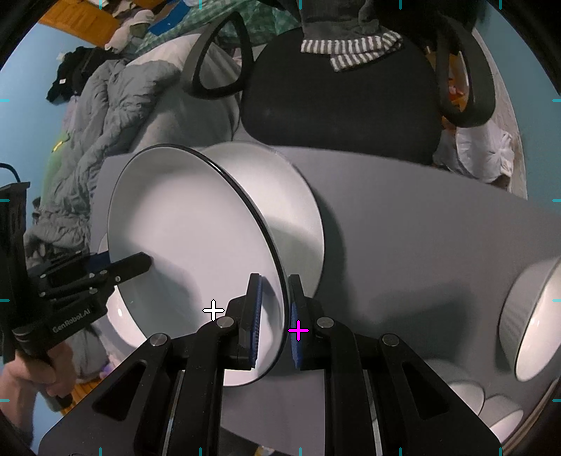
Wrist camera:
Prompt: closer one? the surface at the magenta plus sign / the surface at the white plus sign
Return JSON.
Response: {"value": "surface at the magenta plus sign"}

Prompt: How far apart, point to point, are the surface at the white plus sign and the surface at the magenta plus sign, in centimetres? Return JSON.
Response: {"value_cm": 9.2}

